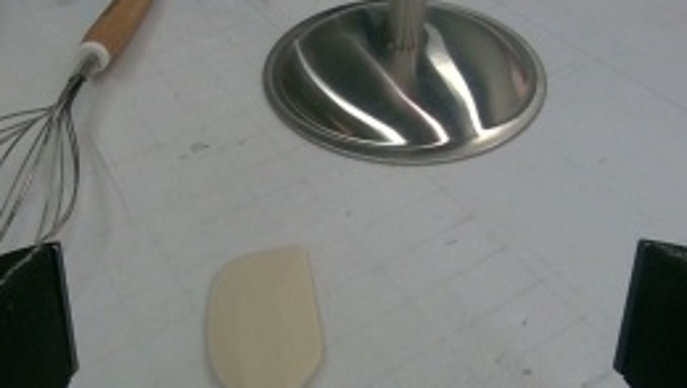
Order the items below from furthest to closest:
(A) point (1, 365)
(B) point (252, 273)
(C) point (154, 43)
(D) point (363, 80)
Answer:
1. (C) point (154, 43)
2. (D) point (363, 80)
3. (B) point (252, 273)
4. (A) point (1, 365)

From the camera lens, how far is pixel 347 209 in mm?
249

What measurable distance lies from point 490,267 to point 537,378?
0.155ft

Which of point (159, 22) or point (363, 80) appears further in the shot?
point (159, 22)

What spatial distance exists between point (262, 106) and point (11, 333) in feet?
0.786

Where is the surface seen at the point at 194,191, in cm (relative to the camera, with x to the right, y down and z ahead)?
(-6.8, -0.1, 25.6)

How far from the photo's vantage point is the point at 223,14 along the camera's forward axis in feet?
1.201

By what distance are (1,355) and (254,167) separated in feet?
0.671

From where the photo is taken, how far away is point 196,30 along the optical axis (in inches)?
13.91

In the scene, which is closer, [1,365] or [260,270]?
[1,365]

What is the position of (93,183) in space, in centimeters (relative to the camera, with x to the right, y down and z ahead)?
(-11.7, -0.5, 25.9)

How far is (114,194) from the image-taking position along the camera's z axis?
25.5 cm

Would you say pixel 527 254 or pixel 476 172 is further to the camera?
pixel 476 172

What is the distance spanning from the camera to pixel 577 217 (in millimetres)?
247

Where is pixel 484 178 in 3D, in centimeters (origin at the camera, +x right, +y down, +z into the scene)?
(6.2, -0.6, 26.4)

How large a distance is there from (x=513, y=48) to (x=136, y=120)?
0.205 m

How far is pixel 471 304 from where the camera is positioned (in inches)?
8.52

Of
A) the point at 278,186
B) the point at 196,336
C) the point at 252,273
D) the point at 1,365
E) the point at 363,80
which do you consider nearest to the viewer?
the point at 1,365

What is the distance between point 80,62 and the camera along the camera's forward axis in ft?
1.017

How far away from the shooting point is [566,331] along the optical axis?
0.209 meters

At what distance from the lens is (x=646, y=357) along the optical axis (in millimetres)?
89

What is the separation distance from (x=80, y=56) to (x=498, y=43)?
9.02 inches

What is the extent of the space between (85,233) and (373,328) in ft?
0.425
